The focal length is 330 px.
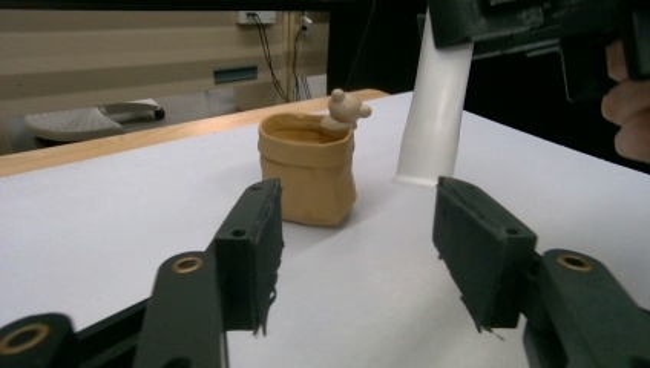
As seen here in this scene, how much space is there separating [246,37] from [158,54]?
36.1 centimetres

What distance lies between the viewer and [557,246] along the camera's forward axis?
286 mm

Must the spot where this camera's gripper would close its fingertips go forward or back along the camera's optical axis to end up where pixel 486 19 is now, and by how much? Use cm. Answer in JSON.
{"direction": "forward", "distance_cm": 2.0}

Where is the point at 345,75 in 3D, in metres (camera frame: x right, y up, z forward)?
(0.091, 0.488, 1.496)

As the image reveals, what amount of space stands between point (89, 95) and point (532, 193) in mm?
1406

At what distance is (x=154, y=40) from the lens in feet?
4.054

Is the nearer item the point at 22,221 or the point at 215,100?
the point at 22,221

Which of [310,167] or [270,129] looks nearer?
[310,167]

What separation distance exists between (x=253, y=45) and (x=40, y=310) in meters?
1.442

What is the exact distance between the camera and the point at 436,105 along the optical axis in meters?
0.152

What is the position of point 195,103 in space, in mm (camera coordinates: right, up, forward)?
(-845, 525, 2156)

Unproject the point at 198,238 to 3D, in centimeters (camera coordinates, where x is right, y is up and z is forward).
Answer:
(-10.0, -4.3, 26.2)

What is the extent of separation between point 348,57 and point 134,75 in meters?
0.863

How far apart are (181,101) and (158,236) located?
2126 millimetres

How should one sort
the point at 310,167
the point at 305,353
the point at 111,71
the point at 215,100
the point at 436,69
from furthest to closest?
the point at 215,100
the point at 111,71
the point at 310,167
the point at 305,353
the point at 436,69

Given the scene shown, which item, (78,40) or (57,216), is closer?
(57,216)

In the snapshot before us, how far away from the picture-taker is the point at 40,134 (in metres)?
1.486

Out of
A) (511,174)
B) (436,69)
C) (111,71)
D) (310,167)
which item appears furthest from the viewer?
(111,71)

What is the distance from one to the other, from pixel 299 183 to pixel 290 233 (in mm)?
45

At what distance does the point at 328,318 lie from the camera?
211mm

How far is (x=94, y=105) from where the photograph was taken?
1221 mm

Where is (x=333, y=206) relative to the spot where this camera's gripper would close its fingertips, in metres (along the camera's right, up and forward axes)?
(-0.003, -0.010, 0.157)

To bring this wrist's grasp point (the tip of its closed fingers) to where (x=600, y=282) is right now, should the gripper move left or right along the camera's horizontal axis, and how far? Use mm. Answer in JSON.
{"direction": "right", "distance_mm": 39}

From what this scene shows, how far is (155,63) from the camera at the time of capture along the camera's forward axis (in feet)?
4.200

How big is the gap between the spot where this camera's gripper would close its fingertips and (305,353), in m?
0.119

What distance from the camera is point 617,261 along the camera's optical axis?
274 millimetres

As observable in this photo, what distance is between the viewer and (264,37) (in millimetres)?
1467
